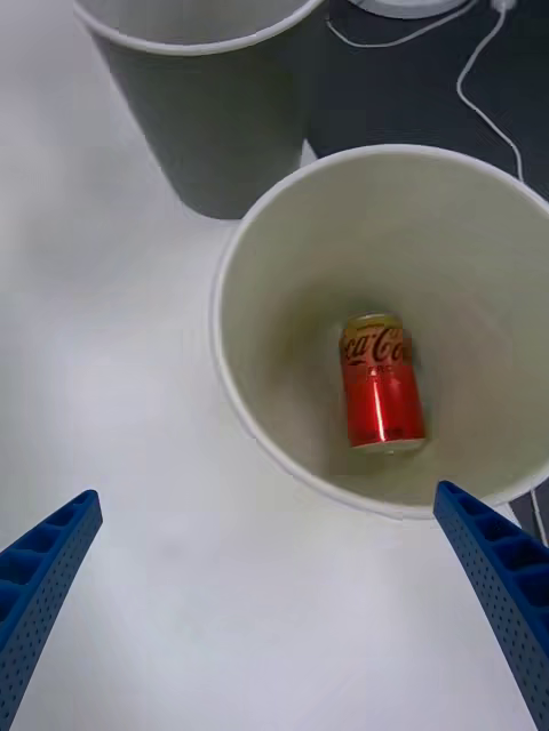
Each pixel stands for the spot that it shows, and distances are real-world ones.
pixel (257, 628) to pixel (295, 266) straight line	0.34 m
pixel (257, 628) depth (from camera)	0.42 m
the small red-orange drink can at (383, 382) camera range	0.36 m
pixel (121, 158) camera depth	0.57 m
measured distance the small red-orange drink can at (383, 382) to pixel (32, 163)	0.51 m
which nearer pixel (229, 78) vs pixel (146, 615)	Pixel (229, 78)
